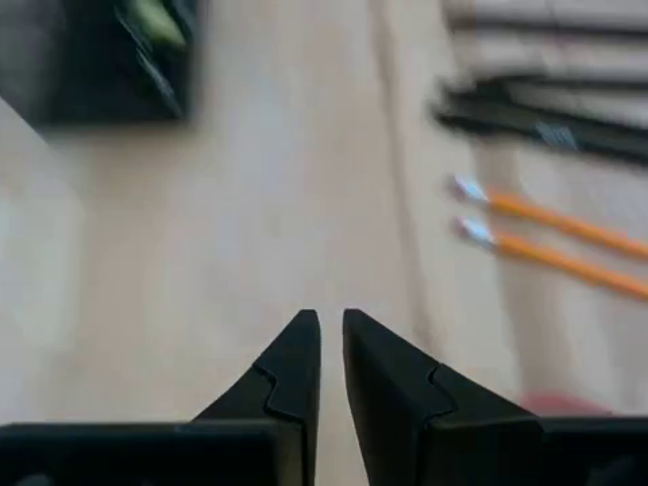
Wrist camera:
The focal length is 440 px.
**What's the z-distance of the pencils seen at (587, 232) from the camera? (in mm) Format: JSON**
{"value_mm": 248}

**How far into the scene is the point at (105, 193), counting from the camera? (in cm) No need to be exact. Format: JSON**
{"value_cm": 25}

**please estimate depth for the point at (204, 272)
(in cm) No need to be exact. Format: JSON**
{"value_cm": 23}

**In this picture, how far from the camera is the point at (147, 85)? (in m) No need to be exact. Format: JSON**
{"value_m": 0.25}

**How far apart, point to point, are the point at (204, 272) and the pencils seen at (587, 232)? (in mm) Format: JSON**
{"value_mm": 209}

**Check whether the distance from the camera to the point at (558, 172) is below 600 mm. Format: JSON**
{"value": true}

